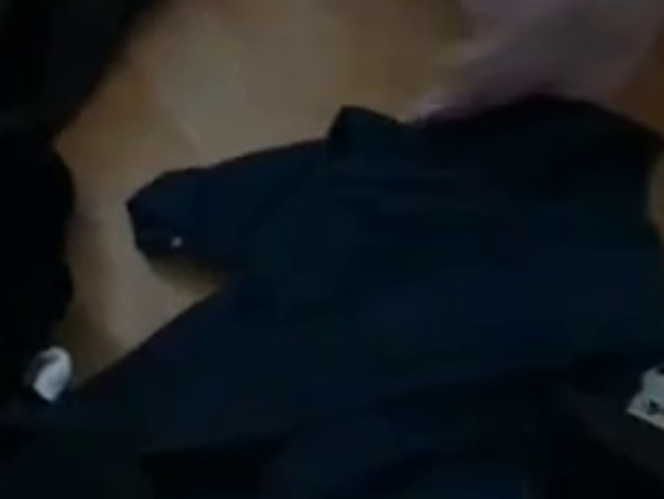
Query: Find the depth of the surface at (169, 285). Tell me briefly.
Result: The surface at (169, 285) sits 13.9 in from the camera.
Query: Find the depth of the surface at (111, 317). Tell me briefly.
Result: The surface at (111, 317) sits 13.7 in from the camera.
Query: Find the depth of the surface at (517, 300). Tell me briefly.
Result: The surface at (517, 300) sits 9.9 in from the camera.
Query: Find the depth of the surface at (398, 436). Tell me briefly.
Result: The surface at (398, 436) sits 9.9 in from the camera.
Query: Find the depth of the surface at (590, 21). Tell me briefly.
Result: The surface at (590, 21) sits 11.2 in from the camera.
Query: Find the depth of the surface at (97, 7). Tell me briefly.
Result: The surface at (97, 7) sits 16.3 in from the camera.
